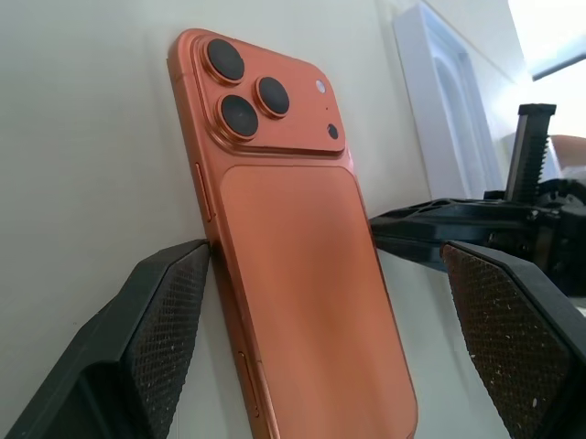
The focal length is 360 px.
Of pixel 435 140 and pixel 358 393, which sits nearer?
pixel 358 393

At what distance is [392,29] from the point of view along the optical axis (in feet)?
0.824

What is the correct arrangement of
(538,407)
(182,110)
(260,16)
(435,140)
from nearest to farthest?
(538,407), (182,110), (260,16), (435,140)

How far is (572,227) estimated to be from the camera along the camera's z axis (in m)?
0.144

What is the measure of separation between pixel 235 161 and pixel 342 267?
0.180 feet

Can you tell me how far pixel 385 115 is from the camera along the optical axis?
0.693 feet

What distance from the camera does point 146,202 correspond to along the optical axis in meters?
0.093

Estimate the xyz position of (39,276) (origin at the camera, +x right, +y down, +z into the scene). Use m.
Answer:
(-0.053, 0.011, 0.074)

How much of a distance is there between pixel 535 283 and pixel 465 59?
30.4cm

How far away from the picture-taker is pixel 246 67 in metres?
0.119

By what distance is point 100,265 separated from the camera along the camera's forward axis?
0.268 ft

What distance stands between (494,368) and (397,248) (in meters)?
0.085

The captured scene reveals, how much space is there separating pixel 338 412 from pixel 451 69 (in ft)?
0.952

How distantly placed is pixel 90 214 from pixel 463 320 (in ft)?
0.311

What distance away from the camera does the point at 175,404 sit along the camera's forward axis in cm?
7.5

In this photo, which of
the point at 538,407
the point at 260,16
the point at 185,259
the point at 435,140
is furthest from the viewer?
the point at 435,140

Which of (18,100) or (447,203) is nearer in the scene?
(18,100)

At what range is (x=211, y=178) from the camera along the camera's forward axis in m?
0.100

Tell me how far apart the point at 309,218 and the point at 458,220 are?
72 mm

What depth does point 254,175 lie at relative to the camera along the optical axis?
4.35 inches

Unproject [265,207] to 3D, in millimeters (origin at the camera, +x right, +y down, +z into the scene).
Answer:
(-9, -5, 110)

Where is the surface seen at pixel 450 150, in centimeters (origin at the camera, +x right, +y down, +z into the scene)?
(10.1, -4.7, 23.3)
